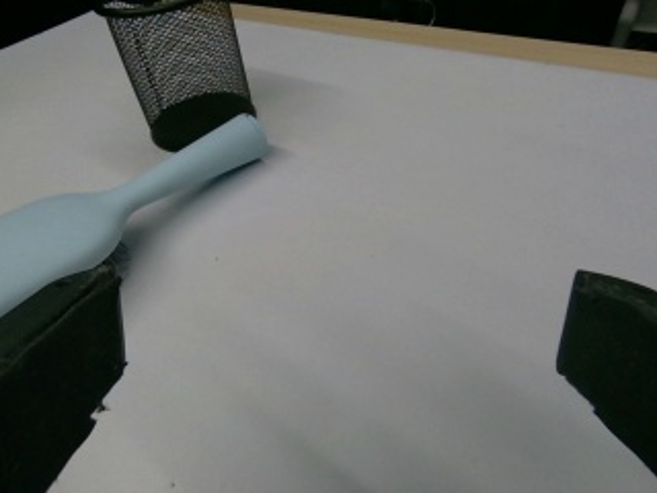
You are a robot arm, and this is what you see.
Q1. Nearer to camera: pixel x=235, y=206, or pixel x=183, y=426?
A1. Pixel x=183, y=426

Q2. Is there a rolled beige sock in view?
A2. No

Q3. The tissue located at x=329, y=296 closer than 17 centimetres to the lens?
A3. The camera can't see the tissue from here.

Q4. Let me know the depth of pixel x=243, y=126.
A4. Roughly 28 centimetres

Q5. how far apart pixel x=42, y=313 and the cup located at x=177, y=66
A5. Roughly 25 centimetres

